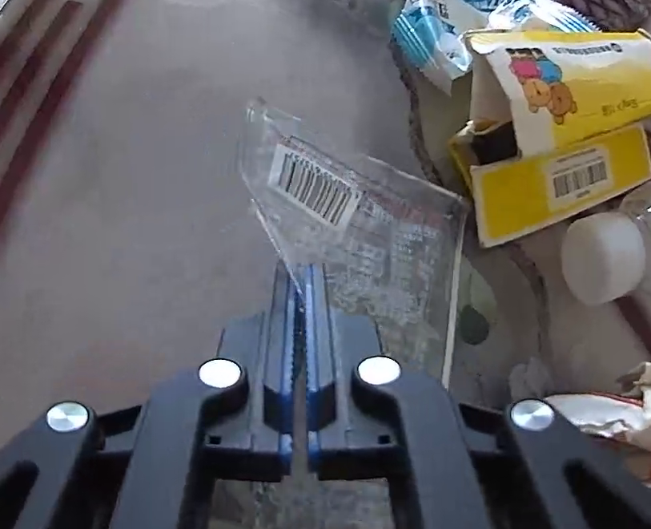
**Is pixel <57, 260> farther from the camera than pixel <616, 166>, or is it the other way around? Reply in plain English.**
Of pixel <57, 260> and pixel <616, 166>, the one with the larger depth is pixel <616, 166>.

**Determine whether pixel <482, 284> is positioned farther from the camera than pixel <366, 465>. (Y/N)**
Y

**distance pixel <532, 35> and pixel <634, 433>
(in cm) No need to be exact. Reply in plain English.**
Pixel <532, 35> and pixel <634, 433> are 14 cm apart.

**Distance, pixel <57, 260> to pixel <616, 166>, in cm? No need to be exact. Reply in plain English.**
Measured in 3D, the distance from pixel <57, 260> to pixel <616, 166> is 22 cm.

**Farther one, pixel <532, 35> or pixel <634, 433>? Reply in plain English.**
In terms of distance to the camera, between pixel <532, 35> and pixel <634, 433> the larger belongs to pixel <532, 35>.

